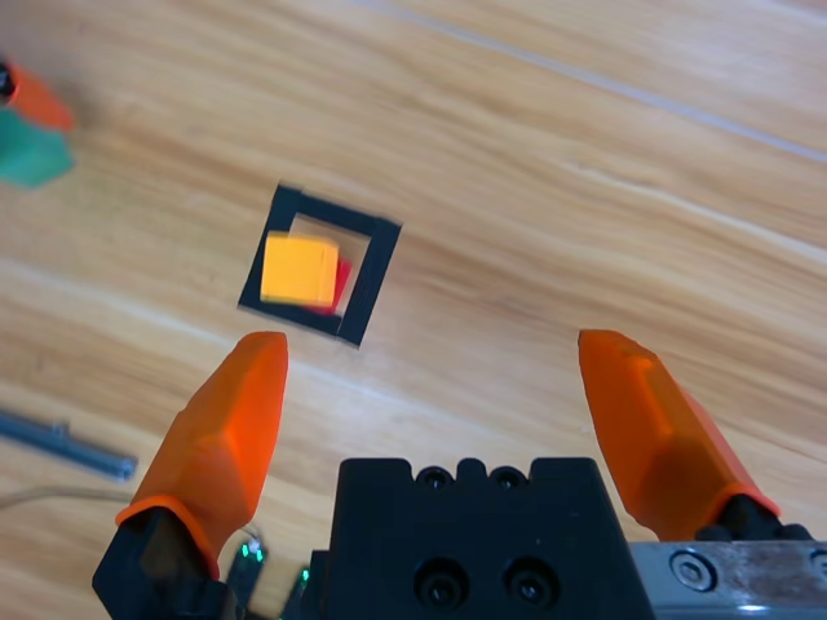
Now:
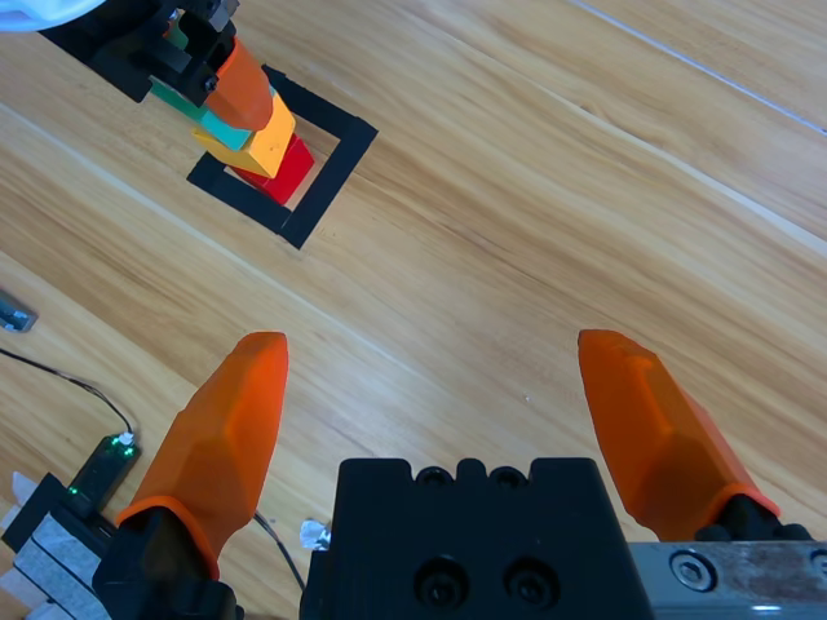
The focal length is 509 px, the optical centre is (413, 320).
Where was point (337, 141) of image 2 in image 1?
[367, 242]
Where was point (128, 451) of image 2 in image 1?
[259, 555]
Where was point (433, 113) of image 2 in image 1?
[447, 198]
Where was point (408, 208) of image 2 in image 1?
[446, 290]
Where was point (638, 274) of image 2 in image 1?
[655, 304]
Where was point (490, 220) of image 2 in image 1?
[519, 285]
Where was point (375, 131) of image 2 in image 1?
[398, 226]
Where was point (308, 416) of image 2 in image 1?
hidden
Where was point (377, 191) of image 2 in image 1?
[415, 281]
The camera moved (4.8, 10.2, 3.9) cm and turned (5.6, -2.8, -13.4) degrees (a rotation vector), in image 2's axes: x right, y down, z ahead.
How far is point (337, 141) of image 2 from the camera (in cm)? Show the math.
In image 1: (367, 242)
Lens distortion: small
Without the rotation = (367, 242) rotated by (-5.6, 2.8, 13.4) degrees = (405, 287)
Disparity in y = 287 − 141 = 146 px
Pixels from centre = 287 − 320 = -33 px
Depth = (focal length × move down − pixels from centre × move ahead) ÷ disparity = (509 × 10.2 − (-33) × 3.9) ÷ 146 = (5191.8 − (-128.7)) ÷ 146 = 5320.5 ÷ 146 = 36.4 cm
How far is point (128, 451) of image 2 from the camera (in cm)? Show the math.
In image 1: (259, 555)
Lens distortion: small
Without the rotation = (259, 555) rotated by (-5.6, 2.8, 13.4) degrees = (222, 572)
Disparity in y = 572 − 451 = 121 px
Pixels from centre = 572 − 320 = 252 px
Depth = (focal length × move down − pixels from centre × move ahead) ÷ disparity = (509 × 10.2 − 252 × 3.9) ÷ 121 = (5191.8 − 982.8) ÷ 121 = 4209 ÷ 121 = 34.8 cm
